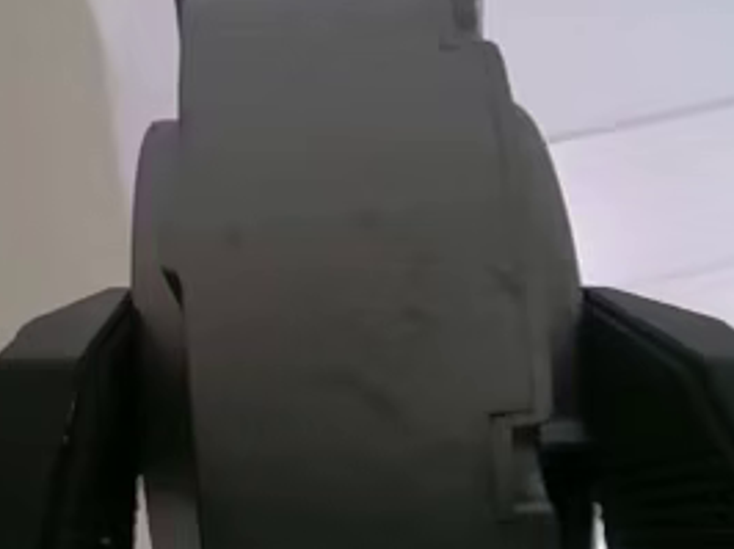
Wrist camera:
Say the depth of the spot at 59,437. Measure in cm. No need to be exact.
7 cm
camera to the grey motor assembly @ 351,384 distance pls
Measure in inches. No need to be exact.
3 in
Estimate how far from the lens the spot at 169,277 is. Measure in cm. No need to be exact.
9 cm
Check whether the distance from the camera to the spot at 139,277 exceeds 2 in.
yes
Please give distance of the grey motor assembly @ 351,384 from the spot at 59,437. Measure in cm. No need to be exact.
2 cm
